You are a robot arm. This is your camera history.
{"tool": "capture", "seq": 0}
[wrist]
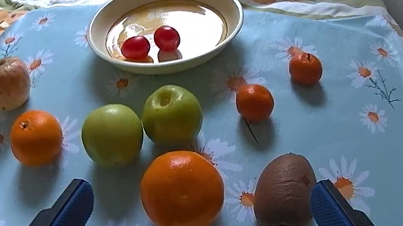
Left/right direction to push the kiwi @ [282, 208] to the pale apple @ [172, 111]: left.
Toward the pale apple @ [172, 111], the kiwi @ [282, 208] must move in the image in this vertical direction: up.
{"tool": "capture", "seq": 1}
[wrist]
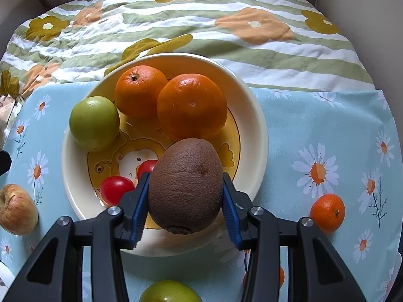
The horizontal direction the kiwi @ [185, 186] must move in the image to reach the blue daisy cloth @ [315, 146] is right.
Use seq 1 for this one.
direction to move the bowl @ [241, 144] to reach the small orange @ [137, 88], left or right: left
